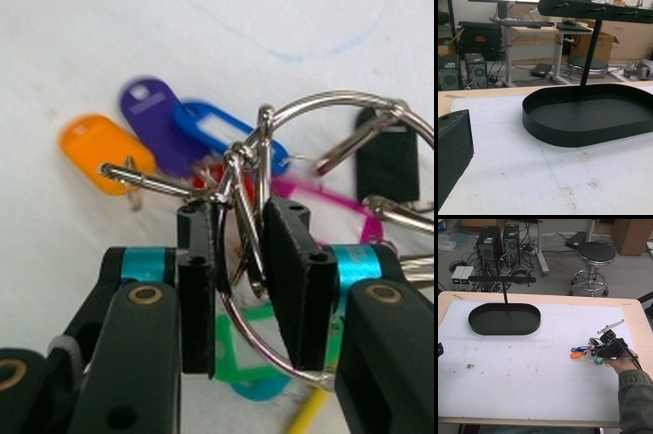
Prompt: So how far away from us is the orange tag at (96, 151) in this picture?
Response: I'd say 14.6 cm.

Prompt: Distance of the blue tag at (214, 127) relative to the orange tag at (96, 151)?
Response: Looks like 4.6 cm.

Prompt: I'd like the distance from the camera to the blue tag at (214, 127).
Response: 15.1 cm, roughly.

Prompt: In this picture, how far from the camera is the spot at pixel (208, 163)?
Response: I'd estimate 14.1 cm.

